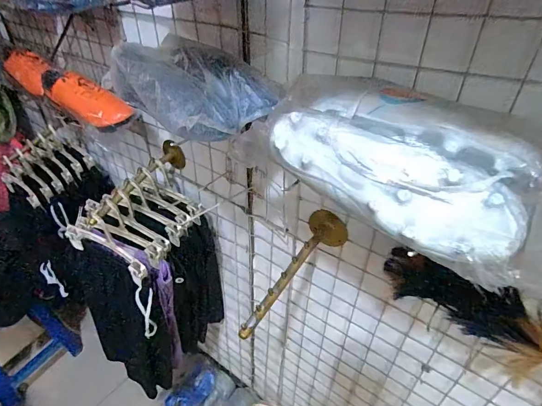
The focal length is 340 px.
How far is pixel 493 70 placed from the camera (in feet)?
1.181

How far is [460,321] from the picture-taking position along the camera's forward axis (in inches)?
17.89

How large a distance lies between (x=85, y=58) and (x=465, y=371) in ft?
3.491

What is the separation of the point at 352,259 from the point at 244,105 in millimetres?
342

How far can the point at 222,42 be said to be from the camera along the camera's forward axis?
1.767 feet

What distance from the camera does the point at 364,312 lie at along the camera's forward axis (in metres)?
0.675

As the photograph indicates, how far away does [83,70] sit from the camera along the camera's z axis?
0.859 meters

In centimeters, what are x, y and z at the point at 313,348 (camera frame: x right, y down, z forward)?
(10.5, 36.7, 85.7)

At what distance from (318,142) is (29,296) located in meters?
1.495

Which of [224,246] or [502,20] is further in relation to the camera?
[224,246]

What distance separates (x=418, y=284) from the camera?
0.482 meters

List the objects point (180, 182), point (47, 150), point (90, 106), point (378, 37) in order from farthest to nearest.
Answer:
1. point (47, 150)
2. point (180, 182)
3. point (90, 106)
4. point (378, 37)

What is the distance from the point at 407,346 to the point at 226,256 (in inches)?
18.07

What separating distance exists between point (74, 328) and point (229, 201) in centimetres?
114.8

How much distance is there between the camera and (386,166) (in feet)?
1.018

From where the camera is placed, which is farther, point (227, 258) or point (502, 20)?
point (227, 258)

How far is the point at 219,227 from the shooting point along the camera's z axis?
2.695 ft

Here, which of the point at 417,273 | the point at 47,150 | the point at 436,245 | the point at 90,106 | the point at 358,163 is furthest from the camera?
the point at 47,150

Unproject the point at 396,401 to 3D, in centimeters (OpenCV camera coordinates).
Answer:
(27.1, 43.6, 76.0)

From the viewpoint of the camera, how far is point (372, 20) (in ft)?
1.325

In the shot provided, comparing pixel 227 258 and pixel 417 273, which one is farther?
pixel 227 258

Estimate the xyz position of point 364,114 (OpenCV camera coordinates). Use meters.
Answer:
(0.096, -0.092, 0.357)

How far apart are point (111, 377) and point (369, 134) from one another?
150.0 centimetres
